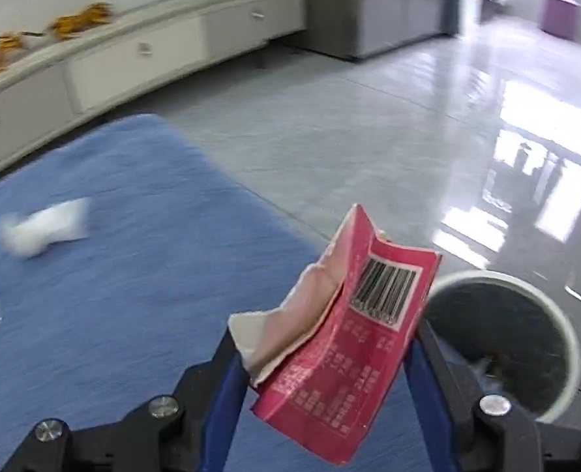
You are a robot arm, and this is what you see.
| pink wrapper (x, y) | (349, 340) |
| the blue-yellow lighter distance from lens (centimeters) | Can't see any blue-yellow lighter |
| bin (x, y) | (505, 340) |
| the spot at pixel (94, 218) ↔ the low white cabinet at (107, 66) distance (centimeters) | 122.4 |
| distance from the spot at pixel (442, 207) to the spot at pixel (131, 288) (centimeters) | 93.2 |
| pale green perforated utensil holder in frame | No |
